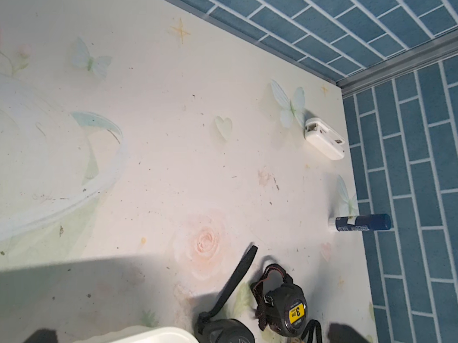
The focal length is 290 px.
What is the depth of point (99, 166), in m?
0.297
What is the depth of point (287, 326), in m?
0.381
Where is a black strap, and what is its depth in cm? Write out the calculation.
Pixel: (242, 268)
Endpoints: (197, 329), (257, 249)
Span in the image = sqrt((257 - 197)^2 + (329 - 249)^2) = 100 px
Physical span ≈ 13.2 cm
Depth = focal length * physical span / span in the image = 290 * 13.2 / 100 = 38.3 cm
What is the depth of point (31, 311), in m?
0.241
